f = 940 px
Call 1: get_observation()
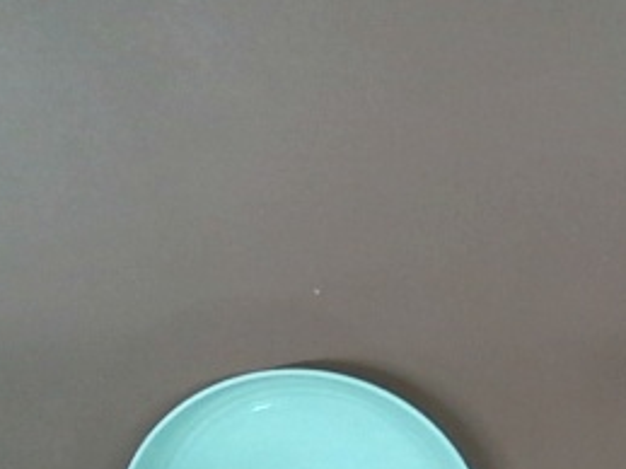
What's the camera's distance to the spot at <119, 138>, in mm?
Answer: around 494 millimeters
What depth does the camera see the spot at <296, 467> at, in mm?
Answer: around 503 millimeters
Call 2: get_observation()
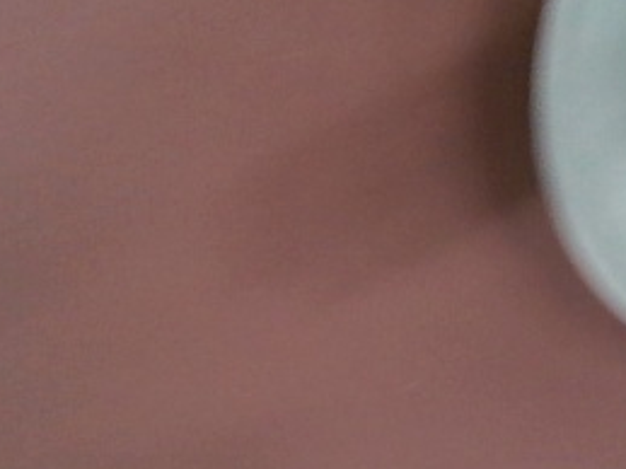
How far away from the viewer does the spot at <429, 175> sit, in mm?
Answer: around 265 millimeters
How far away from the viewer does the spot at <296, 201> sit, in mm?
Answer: around 269 millimeters
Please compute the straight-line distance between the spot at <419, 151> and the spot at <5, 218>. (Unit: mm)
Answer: around 117 millimeters
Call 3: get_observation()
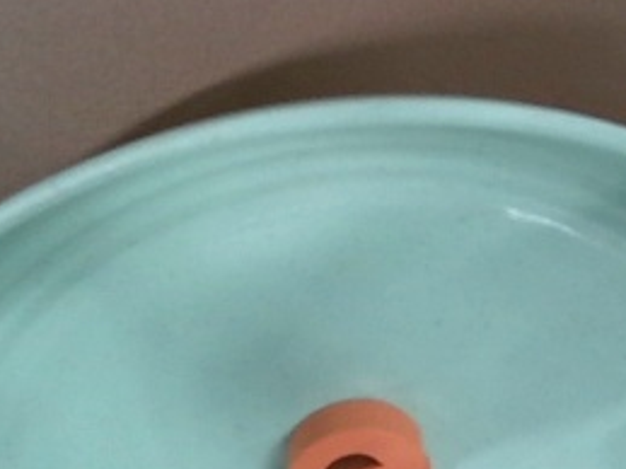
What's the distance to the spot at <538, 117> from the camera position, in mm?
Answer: around 117 millimeters
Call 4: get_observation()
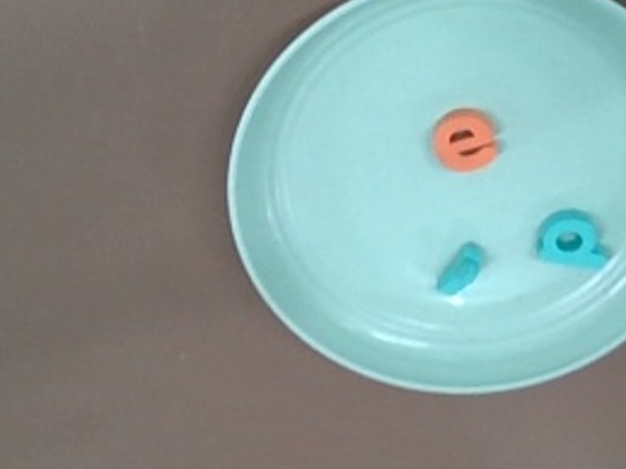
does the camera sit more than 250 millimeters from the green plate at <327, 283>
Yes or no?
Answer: yes
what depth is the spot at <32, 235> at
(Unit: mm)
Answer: around 437 millimeters
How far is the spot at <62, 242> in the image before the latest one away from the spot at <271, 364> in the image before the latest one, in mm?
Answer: around 39 millimeters
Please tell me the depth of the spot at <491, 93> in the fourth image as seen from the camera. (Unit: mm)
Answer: around 370 millimeters
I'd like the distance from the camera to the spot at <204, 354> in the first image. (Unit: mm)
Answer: around 506 millimeters
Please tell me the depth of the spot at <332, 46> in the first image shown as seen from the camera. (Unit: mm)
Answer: around 468 millimeters
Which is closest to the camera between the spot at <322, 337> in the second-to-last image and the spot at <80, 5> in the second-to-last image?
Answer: the spot at <80, 5> in the second-to-last image
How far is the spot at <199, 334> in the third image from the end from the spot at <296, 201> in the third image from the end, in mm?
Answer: around 55 millimeters
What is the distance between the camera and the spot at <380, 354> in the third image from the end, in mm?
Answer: around 295 millimeters
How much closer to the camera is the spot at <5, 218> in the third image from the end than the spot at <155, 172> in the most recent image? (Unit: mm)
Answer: 139 millimeters
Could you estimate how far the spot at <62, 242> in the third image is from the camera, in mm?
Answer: around 144 millimeters
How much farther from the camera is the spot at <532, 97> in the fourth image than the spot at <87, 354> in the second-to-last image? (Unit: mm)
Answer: 212 millimeters
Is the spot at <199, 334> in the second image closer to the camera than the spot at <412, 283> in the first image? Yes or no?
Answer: yes
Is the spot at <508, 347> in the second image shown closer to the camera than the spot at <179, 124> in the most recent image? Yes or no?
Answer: yes
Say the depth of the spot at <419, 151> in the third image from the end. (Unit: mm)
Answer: around 261 millimeters
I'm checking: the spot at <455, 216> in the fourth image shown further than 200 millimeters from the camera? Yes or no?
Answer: yes
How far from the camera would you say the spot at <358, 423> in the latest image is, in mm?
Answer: around 481 millimeters
